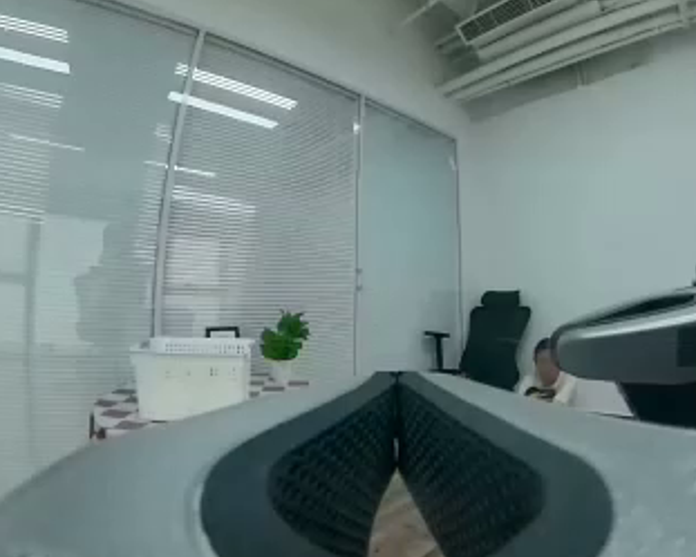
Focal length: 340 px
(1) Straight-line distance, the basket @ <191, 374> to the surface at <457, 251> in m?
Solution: 2.35
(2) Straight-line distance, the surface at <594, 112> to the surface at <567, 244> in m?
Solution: 1.11
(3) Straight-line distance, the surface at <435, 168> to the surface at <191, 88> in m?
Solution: 1.92
